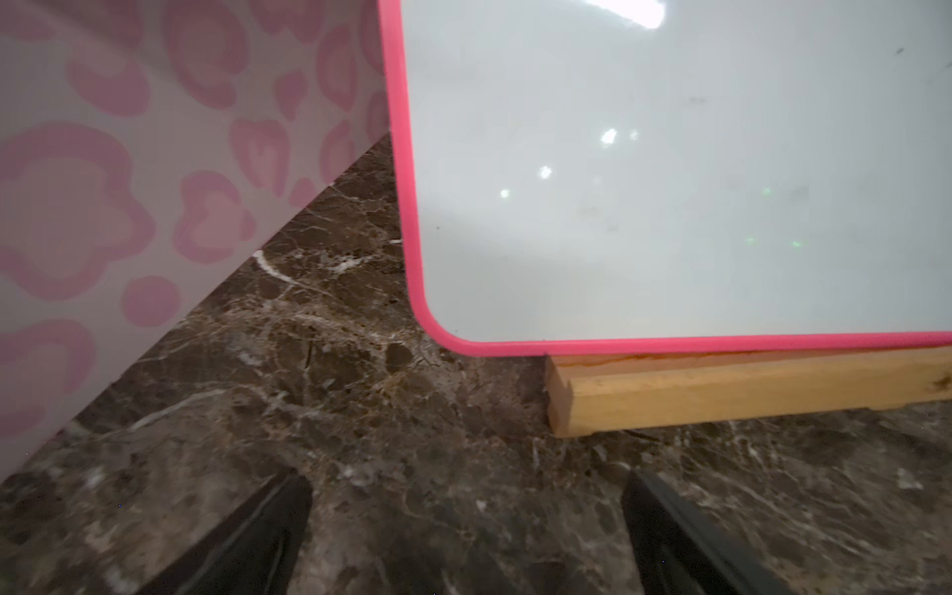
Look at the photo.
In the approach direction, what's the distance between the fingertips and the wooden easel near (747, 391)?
Around 2.3 centimeters

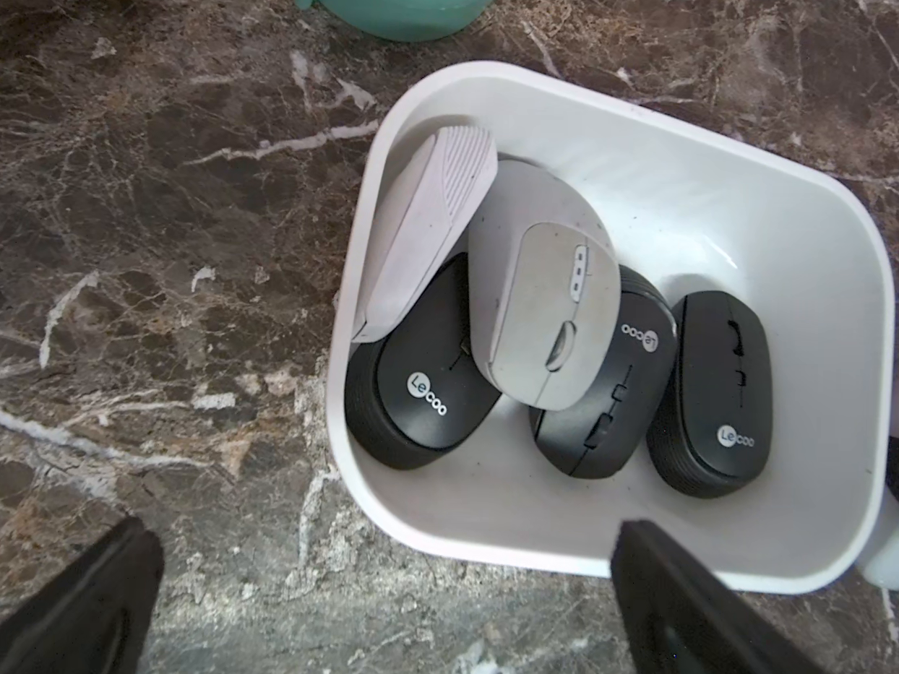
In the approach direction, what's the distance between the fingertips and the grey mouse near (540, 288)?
Around 10.1 centimeters

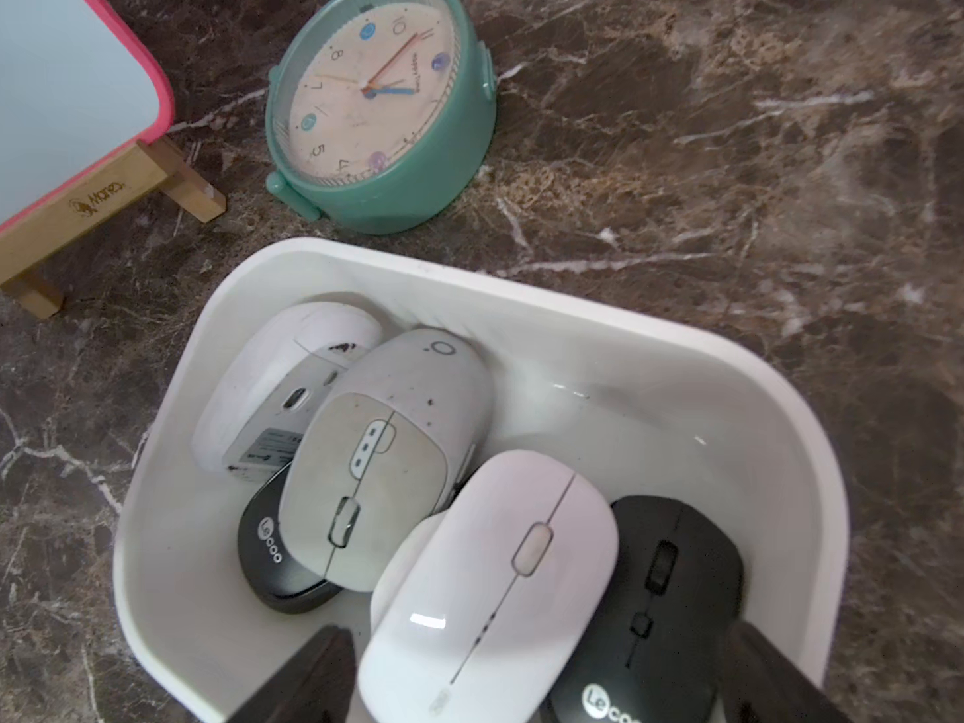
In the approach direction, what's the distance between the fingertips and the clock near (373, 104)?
Around 20.6 centimeters

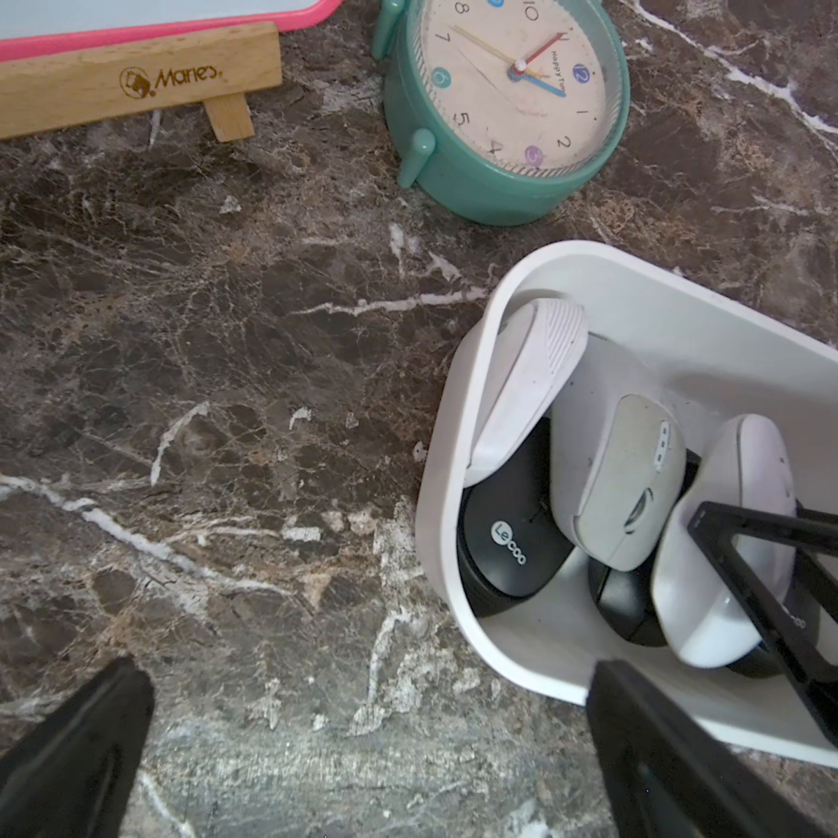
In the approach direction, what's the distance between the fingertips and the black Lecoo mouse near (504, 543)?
Around 9.5 centimeters

